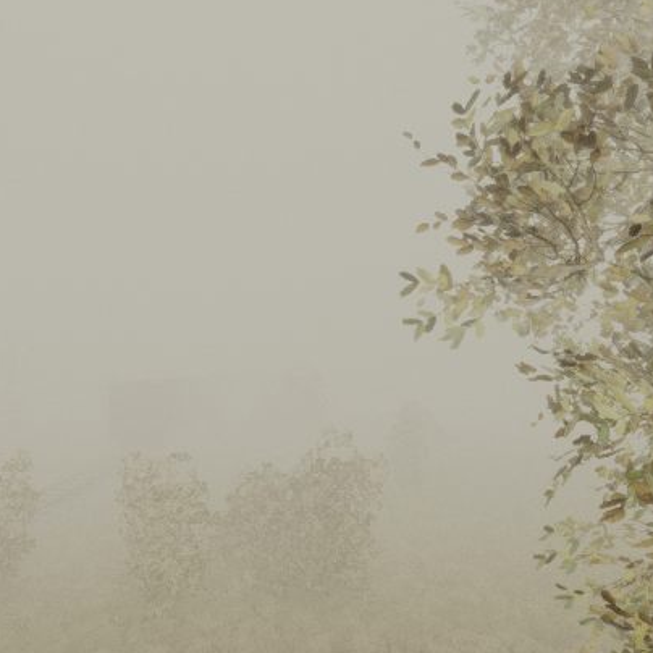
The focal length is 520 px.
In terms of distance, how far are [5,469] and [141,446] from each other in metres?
25.5

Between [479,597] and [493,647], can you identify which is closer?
[493,647]

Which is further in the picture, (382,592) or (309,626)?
(382,592)

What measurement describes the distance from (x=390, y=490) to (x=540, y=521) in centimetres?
778

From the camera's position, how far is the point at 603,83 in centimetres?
341

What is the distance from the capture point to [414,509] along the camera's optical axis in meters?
23.4

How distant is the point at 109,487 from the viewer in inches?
1023

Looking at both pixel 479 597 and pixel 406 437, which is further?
pixel 406 437

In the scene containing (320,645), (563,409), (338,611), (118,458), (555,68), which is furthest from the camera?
(118,458)

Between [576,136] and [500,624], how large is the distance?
44.6ft

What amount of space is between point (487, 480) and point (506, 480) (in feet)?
4.68

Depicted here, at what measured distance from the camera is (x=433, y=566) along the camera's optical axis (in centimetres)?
1656

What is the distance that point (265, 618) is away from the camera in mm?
13317

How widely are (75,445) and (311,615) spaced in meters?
32.9

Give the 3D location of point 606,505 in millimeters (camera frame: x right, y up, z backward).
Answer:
(1814, -1168, -3604)

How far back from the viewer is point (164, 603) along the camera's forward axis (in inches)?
500

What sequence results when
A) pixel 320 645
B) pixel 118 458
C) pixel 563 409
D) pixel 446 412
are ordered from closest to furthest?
pixel 563 409
pixel 320 645
pixel 118 458
pixel 446 412

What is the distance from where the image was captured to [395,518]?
22.5m

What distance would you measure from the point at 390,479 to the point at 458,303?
2863 centimetres

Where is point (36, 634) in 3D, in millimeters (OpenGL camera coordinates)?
(-7077, -7475, -12082)
